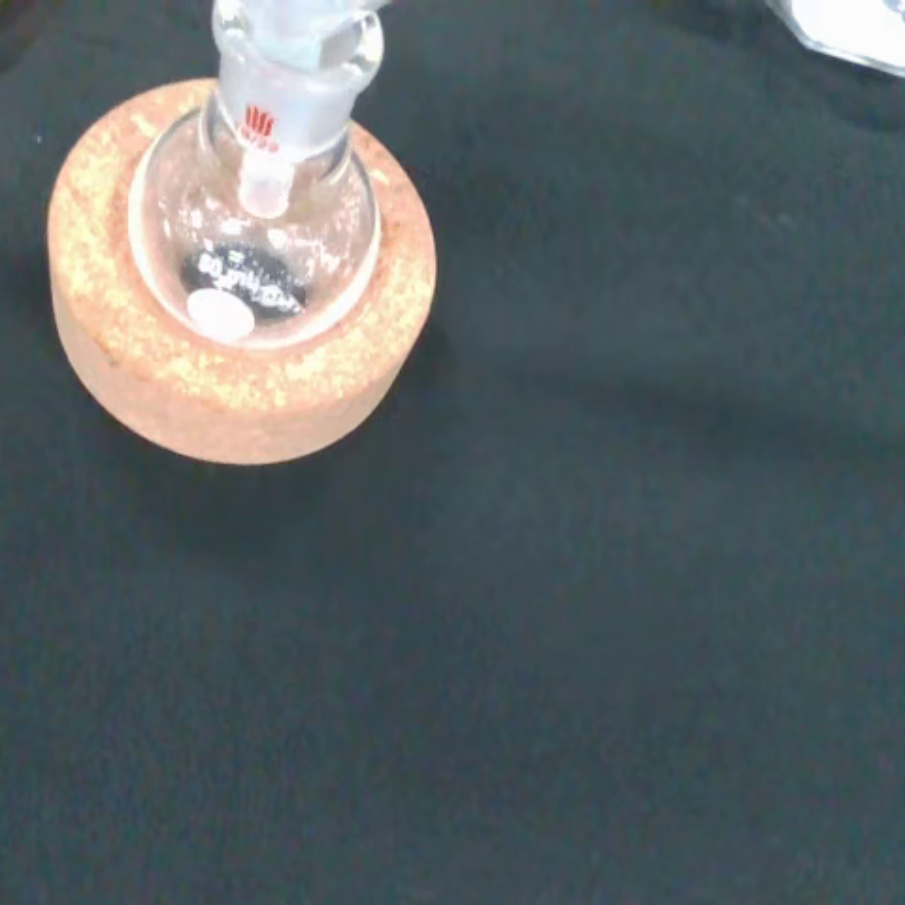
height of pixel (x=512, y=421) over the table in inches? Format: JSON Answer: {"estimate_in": 0.0}
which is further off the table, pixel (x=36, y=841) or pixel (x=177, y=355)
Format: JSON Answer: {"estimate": "pixel (x=177, y=355)"}
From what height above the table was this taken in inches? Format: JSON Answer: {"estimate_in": 9.2}
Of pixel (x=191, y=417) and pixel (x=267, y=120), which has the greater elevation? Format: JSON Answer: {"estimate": "pixel (x=267, y=120)"}
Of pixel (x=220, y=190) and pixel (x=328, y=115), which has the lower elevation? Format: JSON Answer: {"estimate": "pixel (x=220, y=190)"}
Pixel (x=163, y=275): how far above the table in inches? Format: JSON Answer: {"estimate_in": 1.3}
